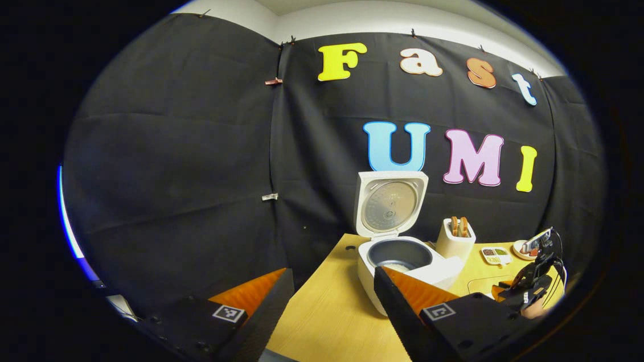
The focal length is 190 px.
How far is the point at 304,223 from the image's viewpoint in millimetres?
1028

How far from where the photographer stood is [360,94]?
0.831 meters

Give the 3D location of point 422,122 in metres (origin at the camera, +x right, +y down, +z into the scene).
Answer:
(0.486, -0.329, 0.749)

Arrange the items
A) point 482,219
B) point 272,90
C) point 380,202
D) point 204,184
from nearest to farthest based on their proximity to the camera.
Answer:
point 380,202 → point 204,184 → point 482,219 → point 272,90

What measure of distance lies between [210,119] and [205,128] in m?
0.052

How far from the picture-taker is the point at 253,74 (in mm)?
778

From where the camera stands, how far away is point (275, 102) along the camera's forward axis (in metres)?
0.950

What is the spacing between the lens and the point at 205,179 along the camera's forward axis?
0.609 metres

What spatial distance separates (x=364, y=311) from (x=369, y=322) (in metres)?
0.050

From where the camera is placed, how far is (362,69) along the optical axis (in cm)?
79.9

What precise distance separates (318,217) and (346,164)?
1.202 feet

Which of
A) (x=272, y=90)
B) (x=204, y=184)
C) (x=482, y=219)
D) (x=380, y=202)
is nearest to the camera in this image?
(x=380, y=202)

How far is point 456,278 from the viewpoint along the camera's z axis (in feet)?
1.004

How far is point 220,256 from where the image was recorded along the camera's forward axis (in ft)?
2.085

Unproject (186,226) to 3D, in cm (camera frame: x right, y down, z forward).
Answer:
(-50.1, 18.3, 51.4)

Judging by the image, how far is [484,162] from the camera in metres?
0.647

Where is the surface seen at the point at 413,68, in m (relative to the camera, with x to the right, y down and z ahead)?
(0.474, -0.687, 0.700)

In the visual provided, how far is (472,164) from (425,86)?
51.1cm

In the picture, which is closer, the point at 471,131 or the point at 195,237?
the point at 195,237

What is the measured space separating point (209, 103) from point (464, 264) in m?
1.298

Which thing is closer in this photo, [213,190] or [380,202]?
[380,202]

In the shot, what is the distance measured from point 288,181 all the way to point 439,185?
799 millimetres

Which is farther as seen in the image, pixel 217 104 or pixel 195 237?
pixel 217 104
